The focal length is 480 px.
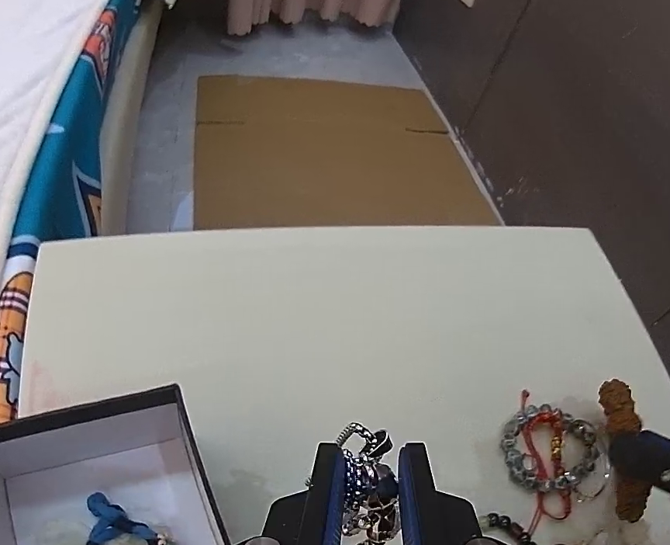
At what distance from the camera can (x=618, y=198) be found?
74.3 centimetres

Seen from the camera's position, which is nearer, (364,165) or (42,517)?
(42,517)

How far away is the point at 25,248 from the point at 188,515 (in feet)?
0.679

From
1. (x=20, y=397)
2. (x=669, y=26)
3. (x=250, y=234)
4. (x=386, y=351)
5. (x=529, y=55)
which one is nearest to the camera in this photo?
(x=20, y=397)

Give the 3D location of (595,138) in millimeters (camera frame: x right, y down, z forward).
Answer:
(487, -270, 789)

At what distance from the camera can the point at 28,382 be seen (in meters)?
0.211

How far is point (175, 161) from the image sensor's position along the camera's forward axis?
39.03 inches

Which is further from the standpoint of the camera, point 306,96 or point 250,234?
point 306,96

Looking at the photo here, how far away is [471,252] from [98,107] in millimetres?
422

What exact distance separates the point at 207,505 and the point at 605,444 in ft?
0.807

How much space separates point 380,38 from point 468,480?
1.695 metres

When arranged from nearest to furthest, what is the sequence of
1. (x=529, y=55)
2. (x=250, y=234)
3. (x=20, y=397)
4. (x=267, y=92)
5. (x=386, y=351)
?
1. (x=20, y=397)
2. (x=386, y=351)
3. (x=250, y=234)
4. (x=529, y=55)
5. (x=267, y=92)

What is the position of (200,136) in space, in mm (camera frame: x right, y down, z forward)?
(-315, -323, 1060)

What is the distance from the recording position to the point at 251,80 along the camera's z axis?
125.1 cm

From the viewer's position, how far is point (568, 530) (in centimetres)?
21.9

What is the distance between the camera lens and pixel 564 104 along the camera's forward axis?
861 millimetres

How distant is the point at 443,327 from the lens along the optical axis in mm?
291

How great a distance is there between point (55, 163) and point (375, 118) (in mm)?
1022

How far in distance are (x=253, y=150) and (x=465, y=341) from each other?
88.0cm

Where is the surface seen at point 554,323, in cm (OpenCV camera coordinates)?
(15.6, 3.3, 31.3)

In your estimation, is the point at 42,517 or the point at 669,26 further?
the point at 669,26

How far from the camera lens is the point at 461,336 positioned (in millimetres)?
289

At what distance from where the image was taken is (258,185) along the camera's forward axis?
0.992 meters
